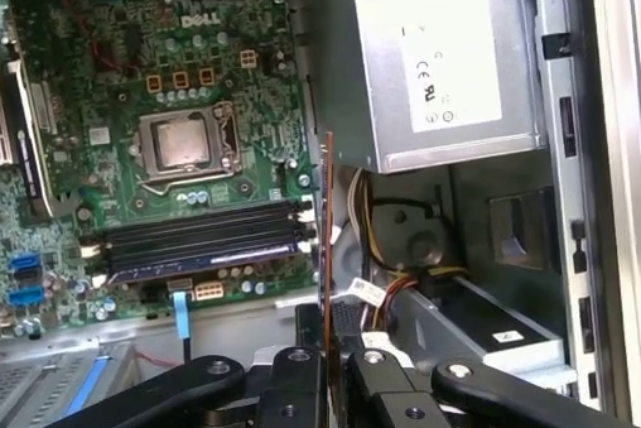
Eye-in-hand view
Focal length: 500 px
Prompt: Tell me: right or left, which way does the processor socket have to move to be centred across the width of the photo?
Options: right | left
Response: right

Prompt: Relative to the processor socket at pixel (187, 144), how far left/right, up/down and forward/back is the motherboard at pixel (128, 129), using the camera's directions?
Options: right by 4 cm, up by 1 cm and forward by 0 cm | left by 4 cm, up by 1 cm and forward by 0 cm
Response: left by 4 cm, up by 1 cm and forward by 0 cm

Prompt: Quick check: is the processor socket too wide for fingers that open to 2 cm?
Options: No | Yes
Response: Yes

